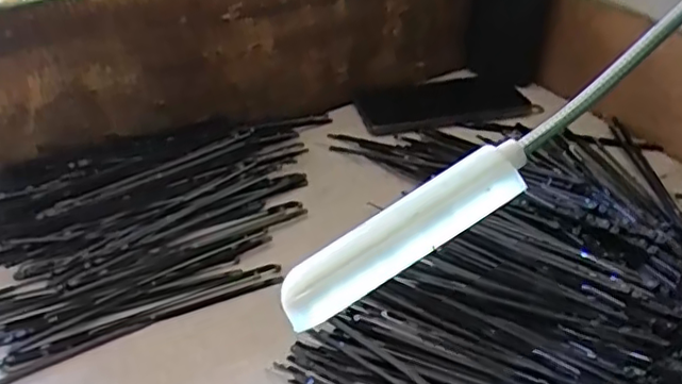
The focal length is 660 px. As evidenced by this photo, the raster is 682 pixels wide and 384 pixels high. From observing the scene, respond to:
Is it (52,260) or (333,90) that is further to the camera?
(333,90)

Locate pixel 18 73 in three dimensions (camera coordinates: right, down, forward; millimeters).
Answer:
(-244, -89, 504)

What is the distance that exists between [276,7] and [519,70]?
11.10 inches

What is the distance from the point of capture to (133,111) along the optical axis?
1.826ft

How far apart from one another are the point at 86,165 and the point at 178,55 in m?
0.117

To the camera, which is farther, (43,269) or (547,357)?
(43,269)

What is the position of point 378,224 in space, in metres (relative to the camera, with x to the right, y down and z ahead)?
(0.011, 0.010, 0.203)

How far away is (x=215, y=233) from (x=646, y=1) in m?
0.430

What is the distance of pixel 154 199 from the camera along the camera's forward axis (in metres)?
0.522

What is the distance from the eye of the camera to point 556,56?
0.671m

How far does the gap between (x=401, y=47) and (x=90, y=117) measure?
31.1 cm

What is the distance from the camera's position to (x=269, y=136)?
0.599m

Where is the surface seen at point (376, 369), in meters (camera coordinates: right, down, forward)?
(0.021, 0.107, 0.396)

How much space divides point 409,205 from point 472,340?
221 millimetres

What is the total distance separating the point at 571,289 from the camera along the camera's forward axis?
1.393ft

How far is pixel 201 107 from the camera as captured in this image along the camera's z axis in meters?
0.590

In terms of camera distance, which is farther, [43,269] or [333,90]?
[333,90]

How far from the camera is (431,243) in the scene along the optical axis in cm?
19.8

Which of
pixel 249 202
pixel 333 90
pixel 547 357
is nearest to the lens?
pixel 547 357

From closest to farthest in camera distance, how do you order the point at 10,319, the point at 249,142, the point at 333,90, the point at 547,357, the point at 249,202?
the point at 547,357
the point at 10,319
the point at 249,202
the point at 249,142
the point at 333,90

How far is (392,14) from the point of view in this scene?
65.5 cm

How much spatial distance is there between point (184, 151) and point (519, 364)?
319 mm

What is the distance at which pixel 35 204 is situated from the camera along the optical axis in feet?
1.647
